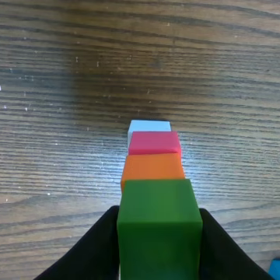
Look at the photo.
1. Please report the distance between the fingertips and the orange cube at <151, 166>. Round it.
It measures 2 cm.
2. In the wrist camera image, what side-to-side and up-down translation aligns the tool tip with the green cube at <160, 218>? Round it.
0 cm to the right and 2 cm up.
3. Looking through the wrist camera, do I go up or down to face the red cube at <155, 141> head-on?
Go up to aim at the red cube at <155, 141>.
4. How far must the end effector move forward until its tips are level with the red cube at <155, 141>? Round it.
Still 4 cm.
